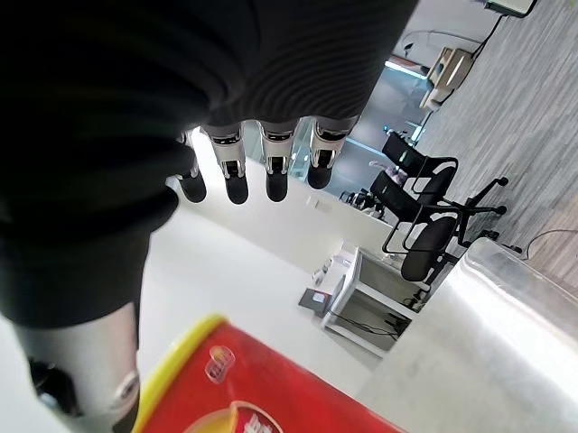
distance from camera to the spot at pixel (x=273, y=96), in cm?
7.5cm

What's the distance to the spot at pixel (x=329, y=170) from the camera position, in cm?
17.4cm

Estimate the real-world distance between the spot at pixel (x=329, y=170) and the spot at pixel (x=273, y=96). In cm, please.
10.4cm

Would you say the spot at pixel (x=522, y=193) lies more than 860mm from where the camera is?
yes

